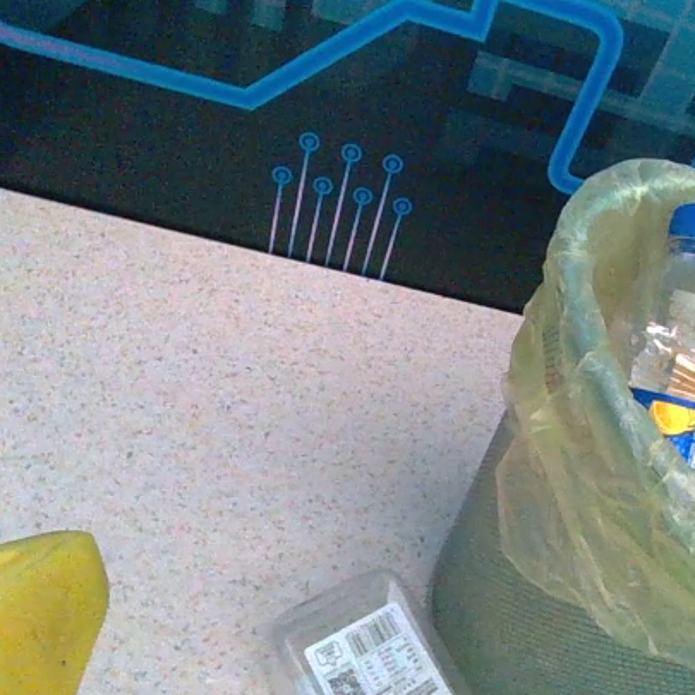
Input: How far is the bottle at (680, 326) from where the fingertips are? In millimetres, please. Just the number.
Output: 248
